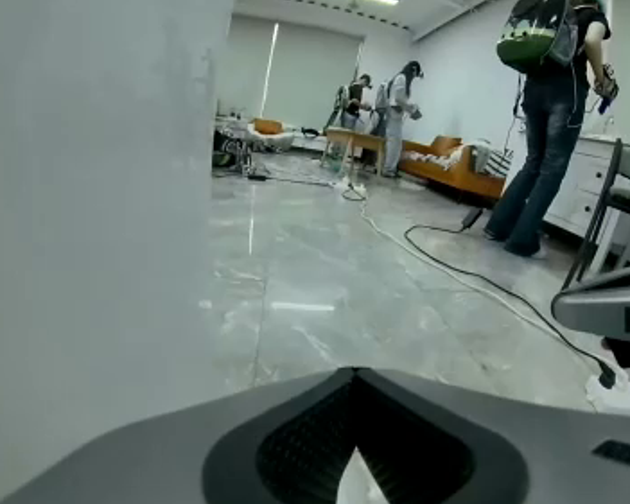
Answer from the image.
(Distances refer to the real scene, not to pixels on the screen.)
Tell me how far it is between the spot at pixel (392, 329) and the spot at pixel (392, 27).
Answer:
618.2 centimeters
What is the distance between the spot at pixel (437, 253) and the spot at pixel (302, 345), measured point to point?
Answer:
72.8 centimeters
Now find how far the spot at pixel (277, 58) is from the spot at pixel (537, 153).
Answer:
536.5 centimeters
camera to the spot at pixel (437, 253) distance pls
Answer:
97.6 centimeters
the depth at the spot at pixel (334, 52)?
Answer:
468.1 centimeters
Is the spot at pixel (302, 345) nearer the camera than the spot at pixel (277, 58), or is it the reverse?
Answer:
the spot at pixel (302, 345)
So how far away from us is the spot at pixel (392, 329) in this picture?
Answer:
52.8 centimeters
Give me the range from the camera to the spot at pixel (537, 153).
Answer:
114.9 centimeters
